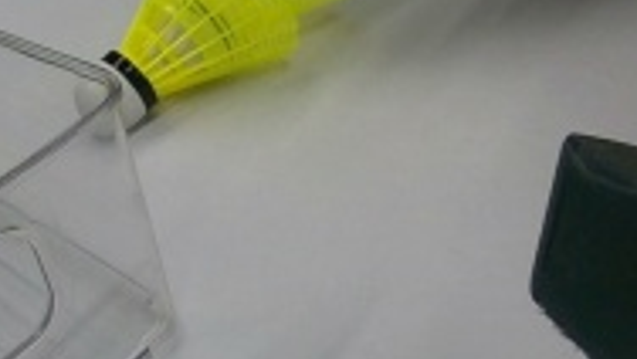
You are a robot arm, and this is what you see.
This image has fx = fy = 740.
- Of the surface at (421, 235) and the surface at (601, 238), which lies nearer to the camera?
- Comparing the surface at (421, 235) and the surface at (601, 238), the smaller distance from the camera belongs to the surface at (601, 238).
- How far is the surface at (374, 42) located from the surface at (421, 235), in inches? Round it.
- Measured point to point, the surface at (374, 42) and the surface at (421, 235) are 4 inches apart.
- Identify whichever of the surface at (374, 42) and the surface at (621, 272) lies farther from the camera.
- Comparing the surface at (621, 272) and the surface at (374, 42), the more distant object is the surface at (374, 42).
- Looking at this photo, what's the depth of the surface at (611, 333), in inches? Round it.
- The surface at (611, 333) is at a depth of 4 inches.
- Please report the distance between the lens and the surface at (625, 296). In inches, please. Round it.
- In this image, the depth of the surface at (625, 296) is roughly 3 inches.
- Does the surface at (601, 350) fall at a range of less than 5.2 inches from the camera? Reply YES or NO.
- YES.
